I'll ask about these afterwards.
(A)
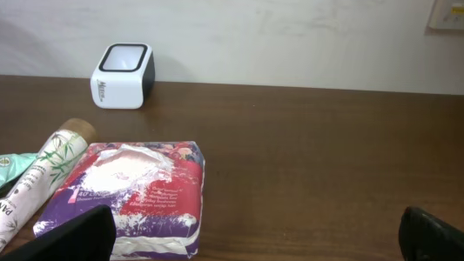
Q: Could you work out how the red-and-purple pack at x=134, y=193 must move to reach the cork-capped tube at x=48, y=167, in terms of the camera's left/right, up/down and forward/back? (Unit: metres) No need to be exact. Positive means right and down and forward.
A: -0.12, -0.01, +0.06
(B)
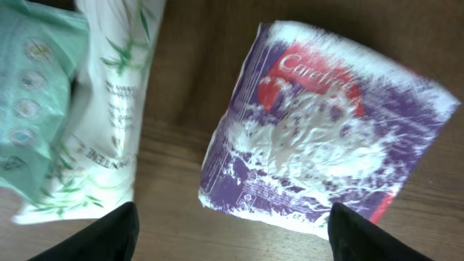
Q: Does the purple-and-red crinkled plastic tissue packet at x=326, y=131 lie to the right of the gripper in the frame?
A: yes
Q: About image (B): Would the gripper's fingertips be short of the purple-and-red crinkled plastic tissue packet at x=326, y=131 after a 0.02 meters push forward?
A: yes
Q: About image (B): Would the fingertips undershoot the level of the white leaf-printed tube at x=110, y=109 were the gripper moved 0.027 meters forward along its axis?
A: yes
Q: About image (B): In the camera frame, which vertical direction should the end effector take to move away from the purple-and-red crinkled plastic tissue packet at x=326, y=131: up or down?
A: down
